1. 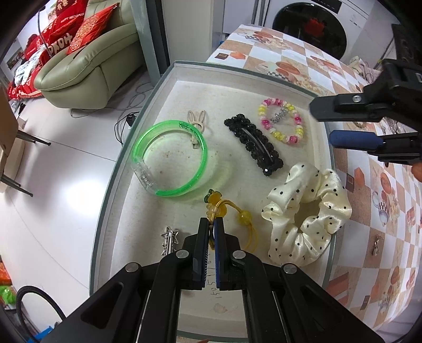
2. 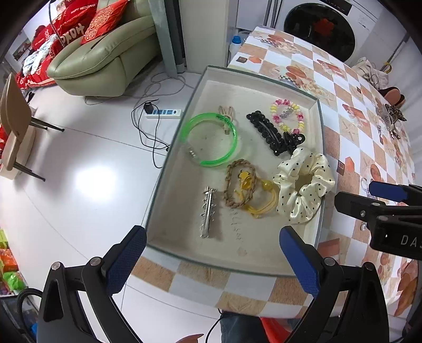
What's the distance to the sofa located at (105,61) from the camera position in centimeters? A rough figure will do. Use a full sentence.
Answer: The z-distance from the camera to the sofa located at (105,61) is 48 cm.
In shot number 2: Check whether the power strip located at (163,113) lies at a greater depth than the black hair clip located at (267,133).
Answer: Yes.
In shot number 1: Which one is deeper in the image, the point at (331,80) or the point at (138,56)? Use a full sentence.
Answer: Comparing the point at (331,80) and the point at (138,56), the more distant object is the point at (138,56).
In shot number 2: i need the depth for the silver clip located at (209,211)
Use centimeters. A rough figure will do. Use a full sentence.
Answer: The distance between the lens and the silver clip located at (209,211) is 20 cm.
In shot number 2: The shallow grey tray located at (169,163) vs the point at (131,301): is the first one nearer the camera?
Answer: Yes.
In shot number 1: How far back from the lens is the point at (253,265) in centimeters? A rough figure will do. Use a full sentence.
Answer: In camera coordinates, the point at (253,265) has a depth of 6 cm.
